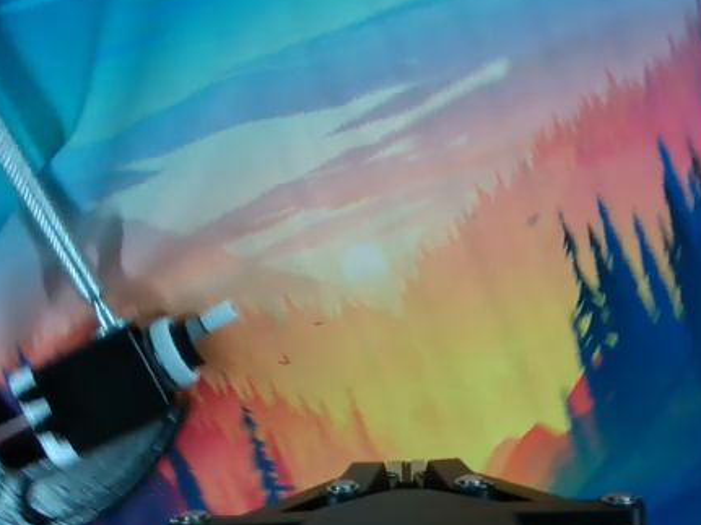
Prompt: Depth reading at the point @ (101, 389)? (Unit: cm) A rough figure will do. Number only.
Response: 35

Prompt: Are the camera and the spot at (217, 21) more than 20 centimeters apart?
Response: yes

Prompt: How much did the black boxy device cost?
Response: The photo doesn't show what it cost, so I can't tell.

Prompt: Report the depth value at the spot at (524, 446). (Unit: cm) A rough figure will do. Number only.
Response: 42

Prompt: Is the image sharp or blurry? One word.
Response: Blurry

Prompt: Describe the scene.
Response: A colorful printed surface shows a sunset sky with a pale sun and forest silhouettes in orange, pink and blue. A black boxy object with pale knob-like parts and a ribbed silver rod lies at the left. Part of a black gripper with screws is visible along the bottom edge.

